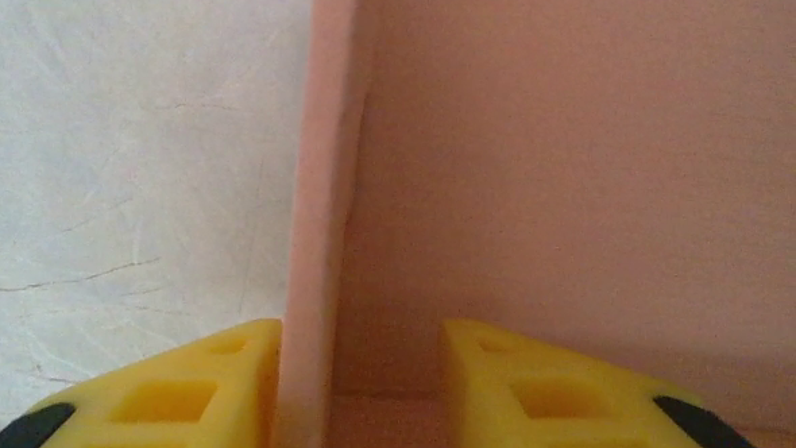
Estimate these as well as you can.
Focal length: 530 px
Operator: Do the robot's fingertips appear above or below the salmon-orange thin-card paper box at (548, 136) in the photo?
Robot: Below.
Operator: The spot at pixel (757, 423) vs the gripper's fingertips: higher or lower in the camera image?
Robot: Lower.
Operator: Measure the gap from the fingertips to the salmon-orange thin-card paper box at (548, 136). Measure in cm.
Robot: Approximately 5.5 centimetres.
